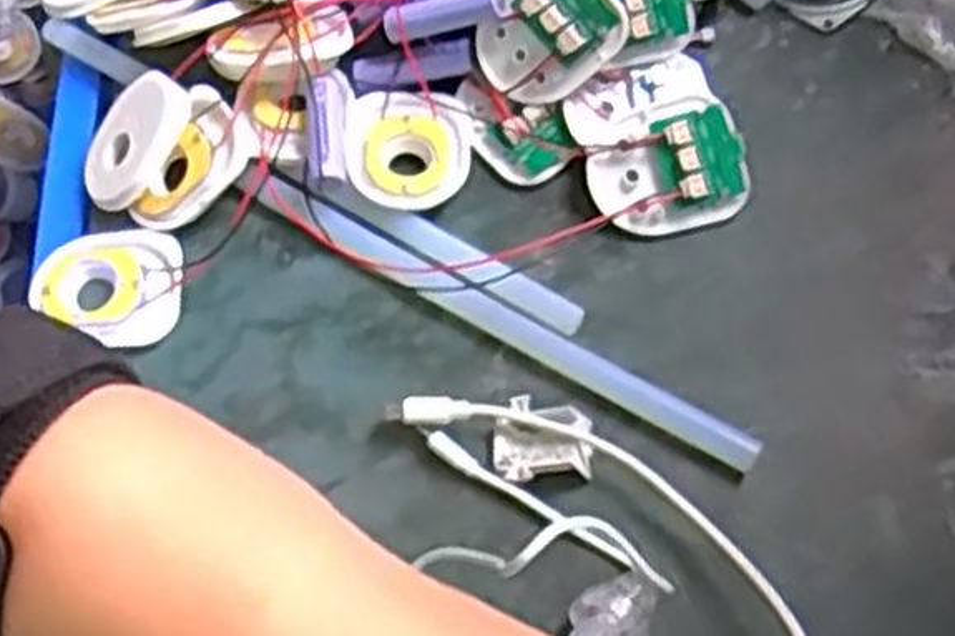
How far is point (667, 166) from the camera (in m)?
0.466
